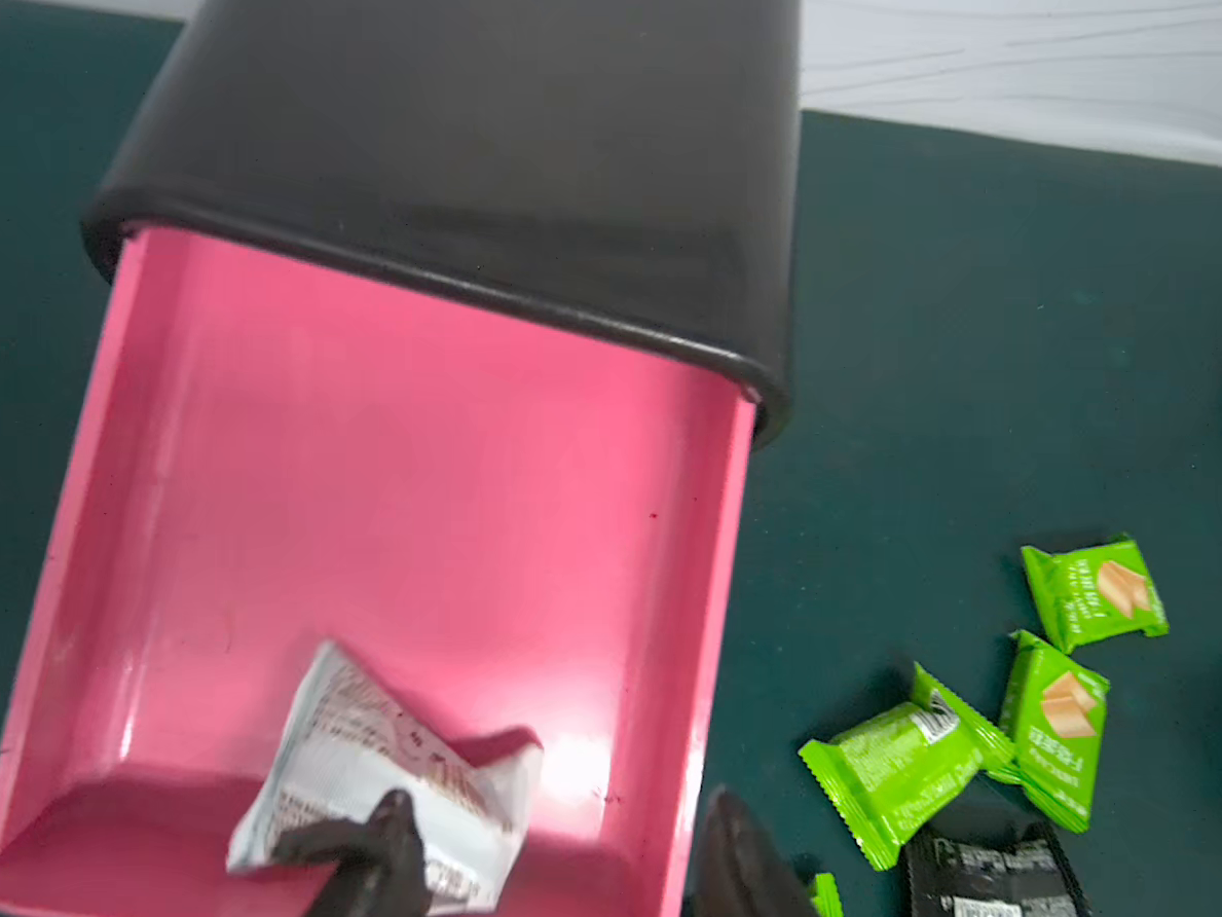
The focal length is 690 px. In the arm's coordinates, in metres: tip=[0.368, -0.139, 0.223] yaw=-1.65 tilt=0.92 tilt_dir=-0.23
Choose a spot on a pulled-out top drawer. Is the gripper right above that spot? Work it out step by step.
Pulled-out top drawer: pixel (392, 483)
Spot straight below the gripper: (500, 812)
Error right in the image ≈ -0.036 m
Error up in the image ≈ 0.082 m
Image right, in the arm's axes = (cos(yaw), sin(yaw)) = (cos(-1.65), sin(-1.65)) = (-0.079, -0.997)
Image up, in the arm's axes = (-sin(yaw), cos(yaw)) = (0.997, -0.079)
Move = error right × image right + error up × image up = -0.036 × (-0.079, -0.997) + 0.082 × (0.997, -0.079) = (0.085, 0.029) m
Target = tip + move = (0.368, -0.139) + (0.085, 0.029) = (0.453, -0.110) m
Distance to move = √(0.085² + 0.029²) = 0.090 m
Lined up (within 0.02 m)? 0.090 ≥ 0.02, so no
